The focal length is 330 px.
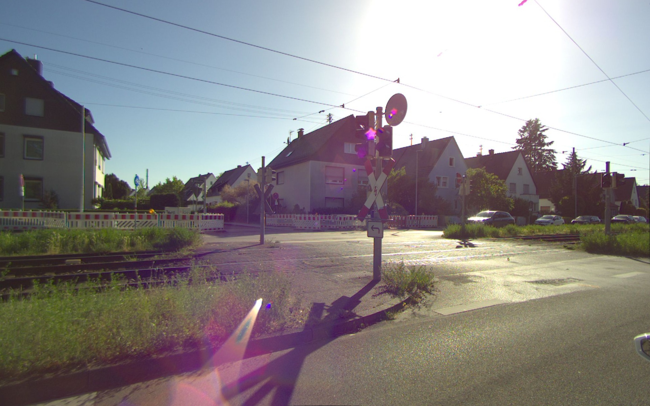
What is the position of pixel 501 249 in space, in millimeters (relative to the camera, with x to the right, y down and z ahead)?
(6080, 1484, 11644)

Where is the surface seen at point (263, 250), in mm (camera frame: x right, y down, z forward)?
(-1962, 1340, 10244)

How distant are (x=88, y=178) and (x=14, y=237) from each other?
1697 centimetres

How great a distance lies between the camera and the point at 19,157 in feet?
73.8

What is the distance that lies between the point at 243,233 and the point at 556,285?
1306 cm

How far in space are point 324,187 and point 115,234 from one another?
24.5m

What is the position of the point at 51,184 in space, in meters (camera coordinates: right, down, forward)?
(-19.27, -1.38, 23.32)

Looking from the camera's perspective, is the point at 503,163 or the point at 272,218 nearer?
the point at 272,218

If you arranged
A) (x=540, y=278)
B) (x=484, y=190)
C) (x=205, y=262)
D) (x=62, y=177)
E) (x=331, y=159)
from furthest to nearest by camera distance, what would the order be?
(x=484, y=190), (x=331, y=159), (x=62, y=177), (x=205, y=262), (x=540, y=278)

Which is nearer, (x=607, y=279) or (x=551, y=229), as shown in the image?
(x=607, y=279)

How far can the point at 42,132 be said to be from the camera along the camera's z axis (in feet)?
75.8

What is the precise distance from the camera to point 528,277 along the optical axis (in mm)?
7177

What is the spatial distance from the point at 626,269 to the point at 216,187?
6036 centimetres

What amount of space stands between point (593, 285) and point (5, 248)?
48.1ft

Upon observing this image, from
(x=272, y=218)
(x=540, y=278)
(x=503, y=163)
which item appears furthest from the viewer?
(x=503, y=163)

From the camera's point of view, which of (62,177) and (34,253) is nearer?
(34,253)

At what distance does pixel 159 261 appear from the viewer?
327 inches

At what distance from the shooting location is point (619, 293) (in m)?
5.93

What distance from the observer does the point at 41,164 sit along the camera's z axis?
23062mm

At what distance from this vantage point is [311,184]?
33.7 metres

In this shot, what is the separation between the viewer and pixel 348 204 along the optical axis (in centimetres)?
3439

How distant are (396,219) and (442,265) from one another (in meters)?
21.1

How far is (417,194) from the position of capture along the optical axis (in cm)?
4292
